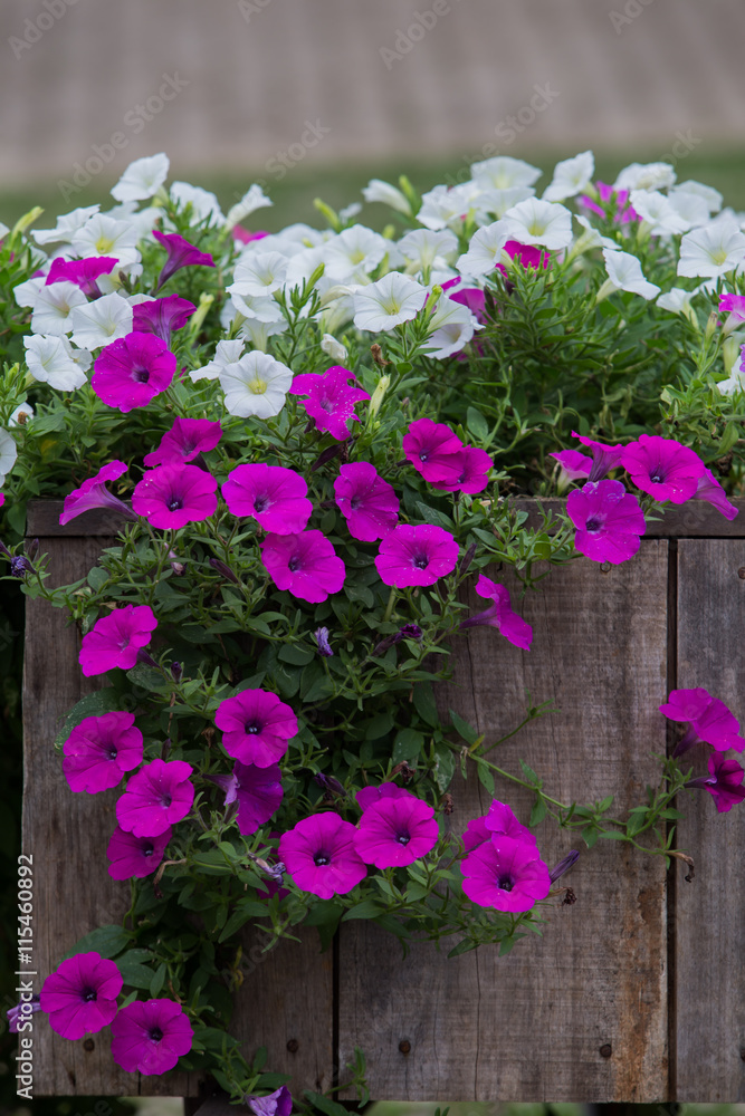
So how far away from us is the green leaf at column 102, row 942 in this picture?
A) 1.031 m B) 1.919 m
A

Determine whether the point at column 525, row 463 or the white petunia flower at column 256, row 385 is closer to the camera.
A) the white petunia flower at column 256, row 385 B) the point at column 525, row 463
A

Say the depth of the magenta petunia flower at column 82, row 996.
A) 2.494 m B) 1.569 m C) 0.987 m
C

